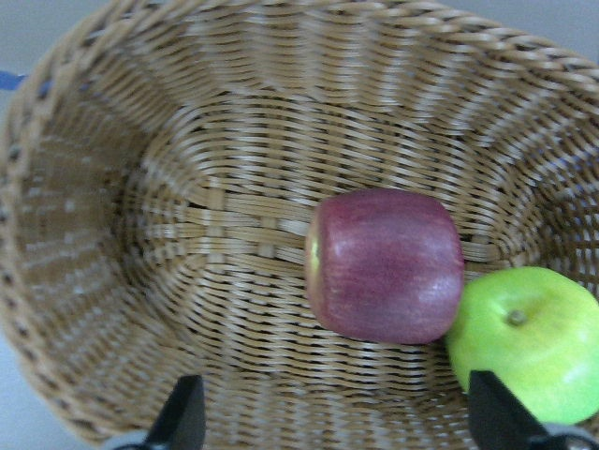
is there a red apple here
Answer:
yes
